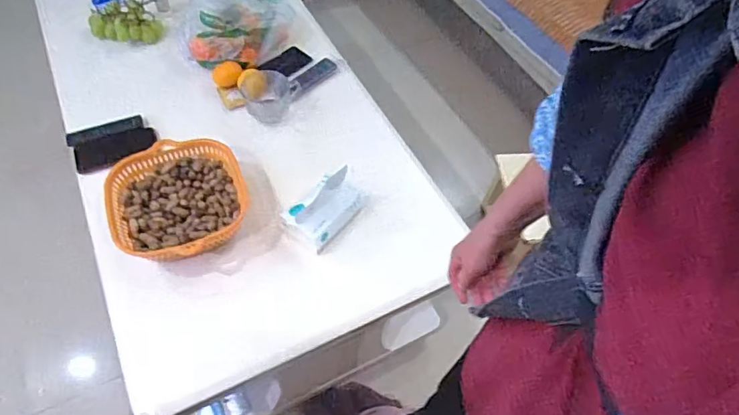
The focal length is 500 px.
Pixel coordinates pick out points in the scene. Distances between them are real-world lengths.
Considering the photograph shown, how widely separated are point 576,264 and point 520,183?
0.257m

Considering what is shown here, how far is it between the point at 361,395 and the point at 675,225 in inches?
43.08

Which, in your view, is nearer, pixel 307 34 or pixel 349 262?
pixel 349 262

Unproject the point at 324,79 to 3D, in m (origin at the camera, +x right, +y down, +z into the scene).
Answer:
(-0.104, -0.296, 1.148)

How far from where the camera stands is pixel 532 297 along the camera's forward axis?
408 millimetres

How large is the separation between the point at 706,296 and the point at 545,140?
307 millimetres

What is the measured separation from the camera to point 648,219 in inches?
8.29

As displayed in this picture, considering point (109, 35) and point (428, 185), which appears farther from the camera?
point (109, 35)

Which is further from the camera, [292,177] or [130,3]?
[130,3]

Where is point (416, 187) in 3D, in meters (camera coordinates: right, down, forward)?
(0.095, -0.041, 1.004)

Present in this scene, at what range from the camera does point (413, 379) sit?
122.9 cm

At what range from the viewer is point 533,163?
518mm

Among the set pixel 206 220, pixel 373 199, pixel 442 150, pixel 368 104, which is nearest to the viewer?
pixel 206 220

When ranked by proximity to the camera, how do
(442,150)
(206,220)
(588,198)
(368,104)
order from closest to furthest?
(588,198)
(206,220)
(368,104)
(442,150)

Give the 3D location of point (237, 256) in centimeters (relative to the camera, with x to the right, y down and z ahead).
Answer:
(-23.8, 8.9, 90.0)

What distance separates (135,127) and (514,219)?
84.2 centimetres

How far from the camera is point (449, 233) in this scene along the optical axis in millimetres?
942

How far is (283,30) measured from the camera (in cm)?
116.5

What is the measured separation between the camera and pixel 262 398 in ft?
3.507

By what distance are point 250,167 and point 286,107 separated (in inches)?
6.97

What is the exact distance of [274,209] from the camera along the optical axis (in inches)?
37.58

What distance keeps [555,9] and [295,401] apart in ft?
4.325

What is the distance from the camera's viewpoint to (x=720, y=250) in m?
0.186
